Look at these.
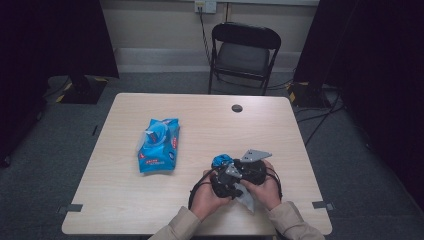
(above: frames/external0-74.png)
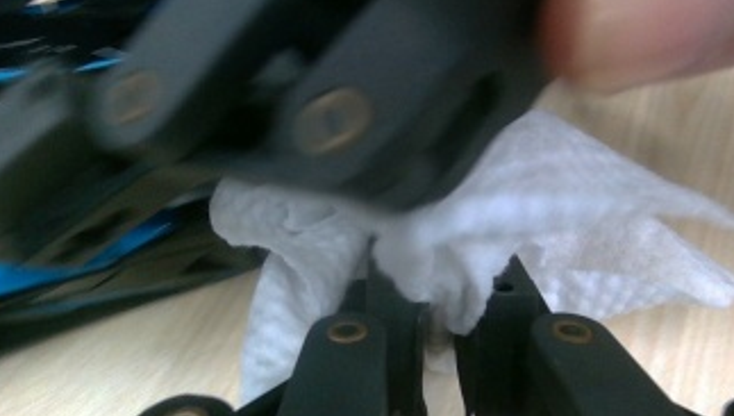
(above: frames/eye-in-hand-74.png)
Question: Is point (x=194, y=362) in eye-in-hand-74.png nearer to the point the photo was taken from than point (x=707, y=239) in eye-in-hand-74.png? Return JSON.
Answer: {"value": true}

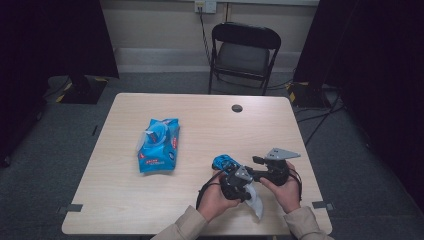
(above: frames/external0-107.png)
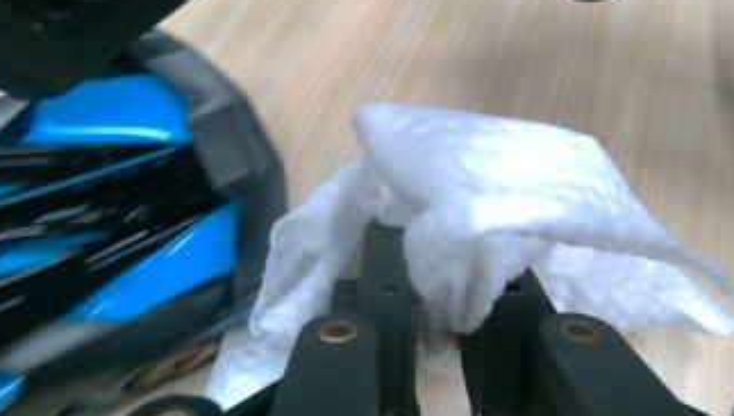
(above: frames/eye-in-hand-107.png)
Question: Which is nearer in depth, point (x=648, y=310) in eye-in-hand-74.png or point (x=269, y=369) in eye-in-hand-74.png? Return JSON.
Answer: {"value": "point (x=269, y=369) in eye-in-hand-74.png"}

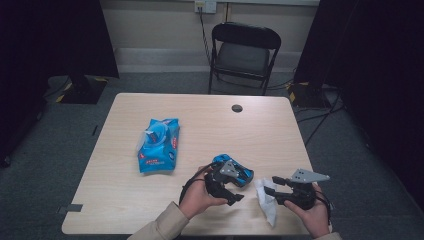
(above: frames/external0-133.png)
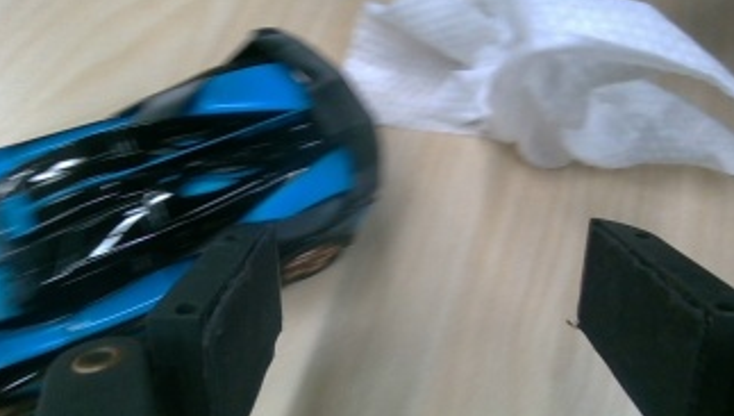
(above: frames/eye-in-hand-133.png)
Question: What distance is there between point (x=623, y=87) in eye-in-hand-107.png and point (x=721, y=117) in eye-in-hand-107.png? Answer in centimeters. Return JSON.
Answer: {"value_cm": 4.1}

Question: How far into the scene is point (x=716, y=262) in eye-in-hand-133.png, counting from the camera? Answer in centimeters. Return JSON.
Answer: {"value_cm": 16.4}

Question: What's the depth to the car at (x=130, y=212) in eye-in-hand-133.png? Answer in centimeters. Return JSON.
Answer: {"value_cm": 12.0}

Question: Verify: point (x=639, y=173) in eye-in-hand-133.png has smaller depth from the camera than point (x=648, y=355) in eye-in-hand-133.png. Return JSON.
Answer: {"value": false}

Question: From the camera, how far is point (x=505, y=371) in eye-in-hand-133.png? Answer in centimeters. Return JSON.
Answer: {"value_cm": 14.1}

